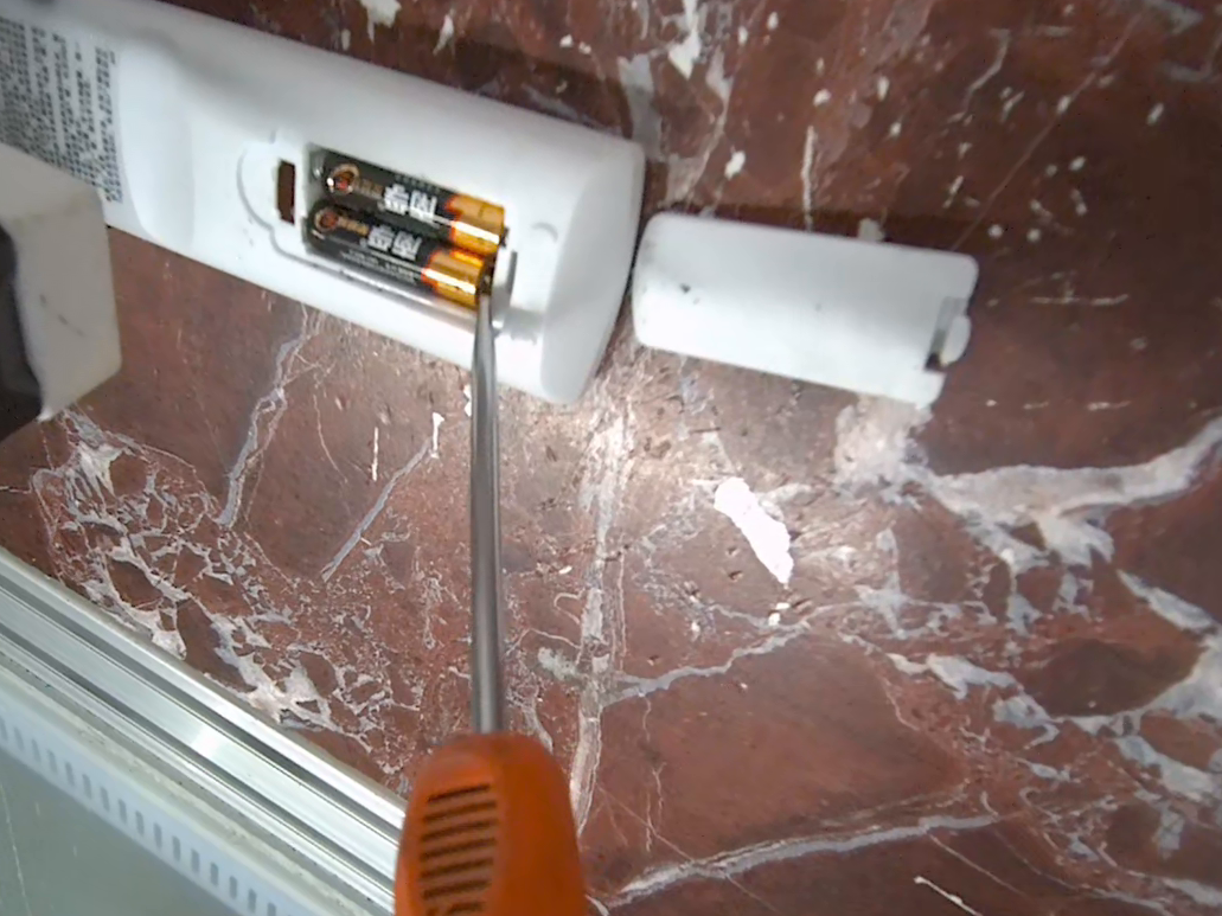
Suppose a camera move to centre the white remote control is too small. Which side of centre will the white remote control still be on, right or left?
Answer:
Left
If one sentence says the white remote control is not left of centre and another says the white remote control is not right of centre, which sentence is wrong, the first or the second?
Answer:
The first
